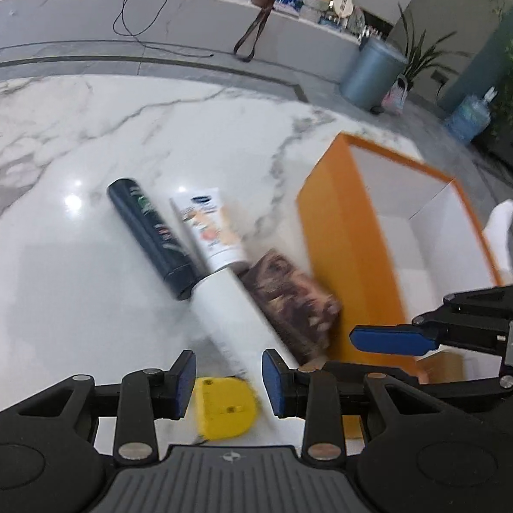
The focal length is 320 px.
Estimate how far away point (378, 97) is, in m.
1.43
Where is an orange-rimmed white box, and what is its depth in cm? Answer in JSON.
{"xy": [342, 234], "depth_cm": 29.5}
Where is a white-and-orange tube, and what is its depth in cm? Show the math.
Location: (208, 226)
Endpoints: (193, 239), (230, 223)
Size in pixels = sqrt((230 - 193)**2 + (239 - 223)**2) = 40 px
True size ~ 4.1 cm
Depth = focal length * true size / size in pixels = 320 * 4.1 / 40 = 32.8 cm
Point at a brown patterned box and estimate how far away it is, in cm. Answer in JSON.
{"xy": [290, 299], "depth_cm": 27.6}
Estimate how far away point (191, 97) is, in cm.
44.3
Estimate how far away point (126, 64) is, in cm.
112.3
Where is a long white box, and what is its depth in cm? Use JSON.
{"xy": [230, 316], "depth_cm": 24.0}
